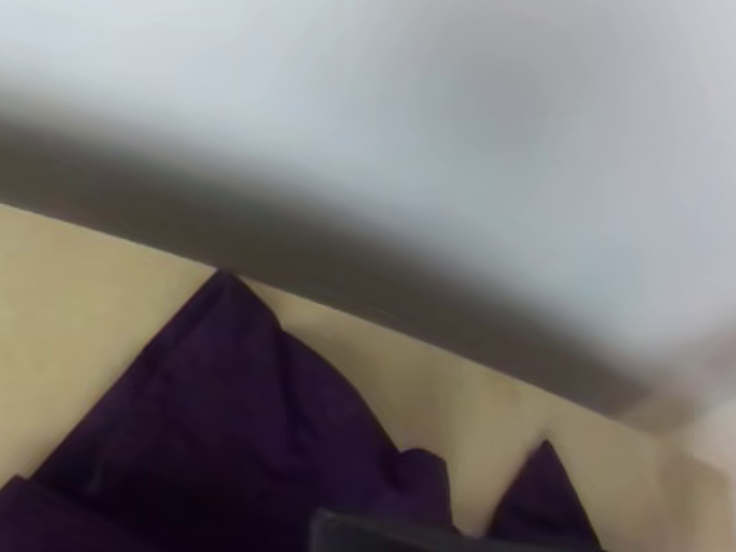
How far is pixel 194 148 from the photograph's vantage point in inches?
20.73

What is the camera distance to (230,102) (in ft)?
1.61

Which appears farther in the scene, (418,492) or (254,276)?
(254,276)

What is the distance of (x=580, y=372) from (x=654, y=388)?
19.0 cm

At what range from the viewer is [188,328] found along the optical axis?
12.20 inches

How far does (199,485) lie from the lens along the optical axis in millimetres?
272

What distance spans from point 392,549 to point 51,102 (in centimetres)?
48.9

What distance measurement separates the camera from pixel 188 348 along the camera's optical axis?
30.2 cm

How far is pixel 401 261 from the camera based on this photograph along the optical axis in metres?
0.69

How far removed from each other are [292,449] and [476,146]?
1.132 ft

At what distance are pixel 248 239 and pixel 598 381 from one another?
2.060 ft

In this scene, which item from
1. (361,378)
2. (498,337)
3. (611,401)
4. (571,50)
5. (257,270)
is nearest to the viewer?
(361,378)

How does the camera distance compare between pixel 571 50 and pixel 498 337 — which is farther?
pixel 498 337

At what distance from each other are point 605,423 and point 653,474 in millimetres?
109

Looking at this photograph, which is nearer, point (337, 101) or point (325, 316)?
point (325, 316)

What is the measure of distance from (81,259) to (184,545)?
0.15 meters

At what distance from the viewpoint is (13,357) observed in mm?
249

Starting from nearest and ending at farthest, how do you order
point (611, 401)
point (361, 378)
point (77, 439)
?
point (77, 439) < point (361, 378) < point (611, 401)

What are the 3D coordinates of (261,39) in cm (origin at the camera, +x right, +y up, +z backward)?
(-6.7, 17.6, -44.3)

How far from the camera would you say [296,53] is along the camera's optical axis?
1.503 ft

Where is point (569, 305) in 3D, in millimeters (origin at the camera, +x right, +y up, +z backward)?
(261, -28, -777)

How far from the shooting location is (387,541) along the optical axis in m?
0.09

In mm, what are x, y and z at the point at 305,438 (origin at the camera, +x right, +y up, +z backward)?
(-31, -83, -317)
